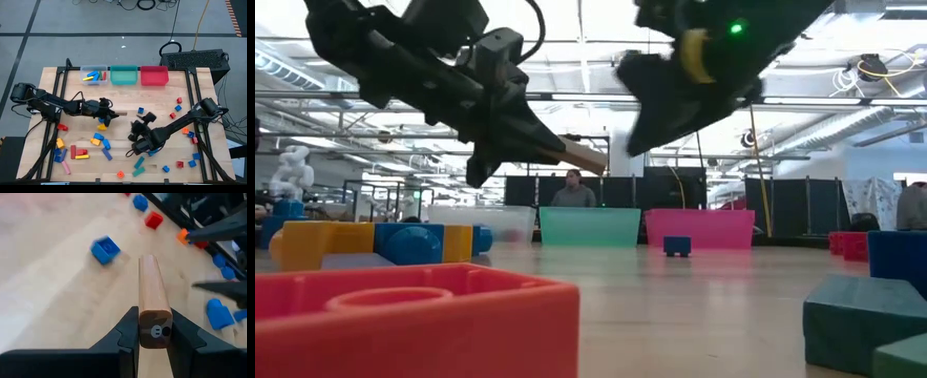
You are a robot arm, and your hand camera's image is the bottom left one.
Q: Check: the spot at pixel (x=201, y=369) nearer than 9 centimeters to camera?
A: yes
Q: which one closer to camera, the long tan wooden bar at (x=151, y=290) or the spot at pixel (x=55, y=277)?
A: The long tan wooden bar at (x=151, y=290), by the look of it.
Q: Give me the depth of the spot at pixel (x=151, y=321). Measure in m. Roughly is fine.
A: 0.08 meters from the camera.
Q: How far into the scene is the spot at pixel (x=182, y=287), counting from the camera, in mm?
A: 342 millimeters, roughly.
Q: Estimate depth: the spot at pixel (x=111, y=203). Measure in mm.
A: Looks like 372 millimeters.
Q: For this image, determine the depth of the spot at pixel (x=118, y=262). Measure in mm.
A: 283 millimeters, roughly.
